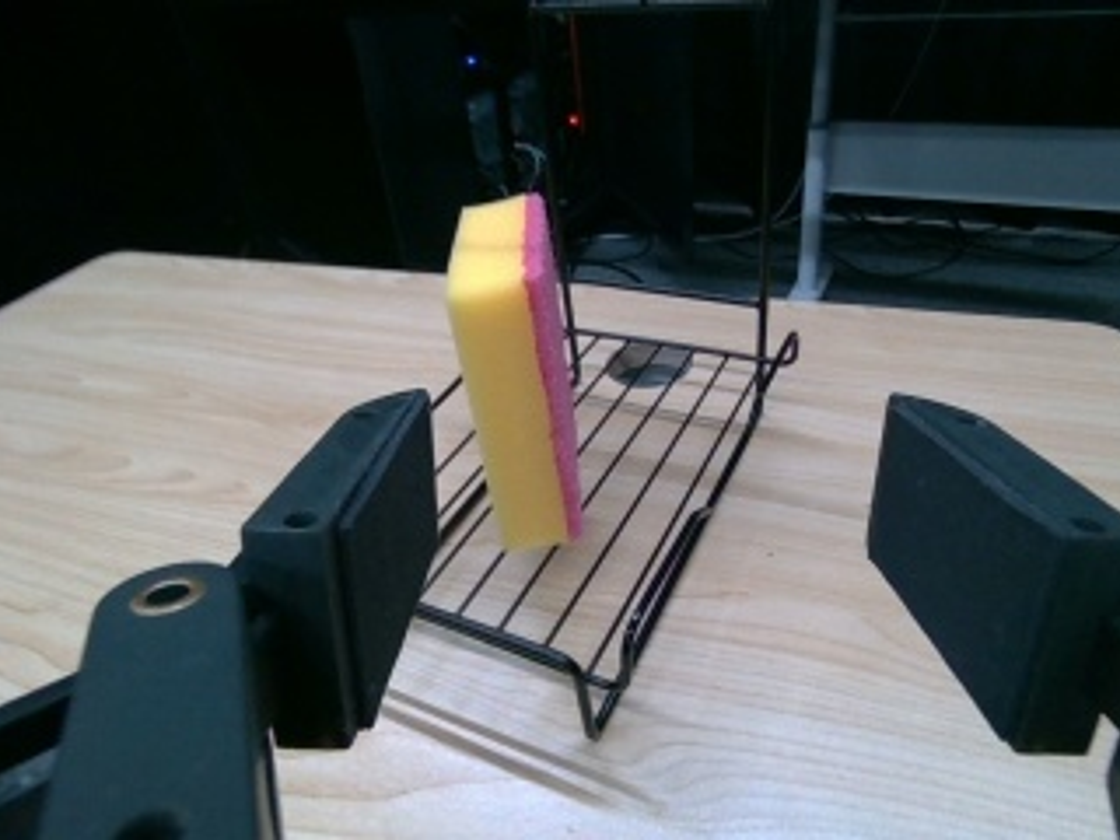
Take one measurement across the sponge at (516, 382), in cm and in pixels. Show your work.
Actual size ~ 12.4 cm
Edge pixels: (491, 205), (540, 548)
Size in pixels = sqrt((540 - 491)**2 + (548 - 205)**2) = 346 px
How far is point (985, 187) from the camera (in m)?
1.467
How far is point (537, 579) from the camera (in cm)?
31.6
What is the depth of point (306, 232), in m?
1.581
